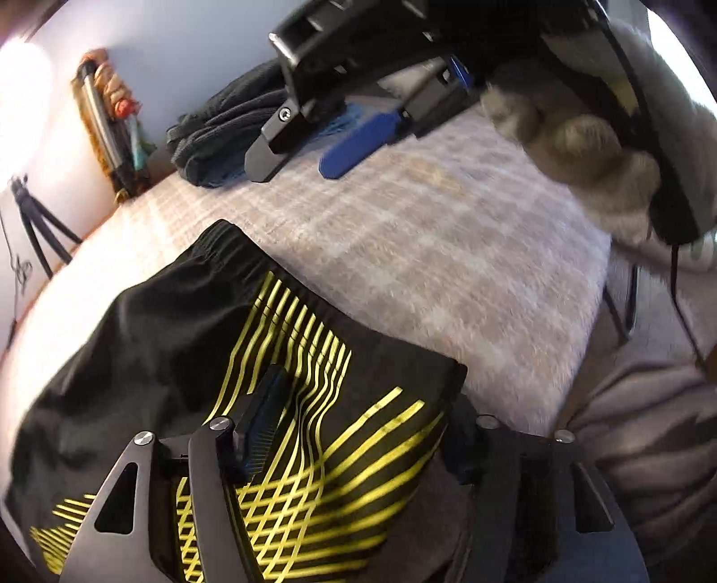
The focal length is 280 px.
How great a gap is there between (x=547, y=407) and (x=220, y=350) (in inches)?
6.16

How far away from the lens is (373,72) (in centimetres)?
7.4

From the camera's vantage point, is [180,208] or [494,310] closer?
[494,310]

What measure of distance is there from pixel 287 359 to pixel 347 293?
0.055 meters

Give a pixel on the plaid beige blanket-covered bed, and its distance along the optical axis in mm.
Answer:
(425, 250), 167 mm

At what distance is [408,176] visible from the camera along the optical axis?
227mm

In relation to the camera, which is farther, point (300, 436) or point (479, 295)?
point (479, 295)

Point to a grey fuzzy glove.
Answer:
(578, 147)

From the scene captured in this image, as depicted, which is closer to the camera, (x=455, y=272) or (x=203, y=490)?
(x=203, y=490)

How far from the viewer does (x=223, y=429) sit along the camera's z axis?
0.070 metres

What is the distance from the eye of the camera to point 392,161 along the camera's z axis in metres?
0.250

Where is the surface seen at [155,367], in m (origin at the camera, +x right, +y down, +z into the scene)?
(-0.097, 0.035, 0.106)

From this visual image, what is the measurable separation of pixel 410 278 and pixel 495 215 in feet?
0.314

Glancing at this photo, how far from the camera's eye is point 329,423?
0.089 meters

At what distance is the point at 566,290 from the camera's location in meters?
0.133

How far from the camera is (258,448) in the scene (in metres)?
0.074

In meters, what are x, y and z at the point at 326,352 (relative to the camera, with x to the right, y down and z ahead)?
(-0.011, 0.023, 0.111)

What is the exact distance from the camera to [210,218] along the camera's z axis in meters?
0.231

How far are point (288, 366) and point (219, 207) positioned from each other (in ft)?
0.678
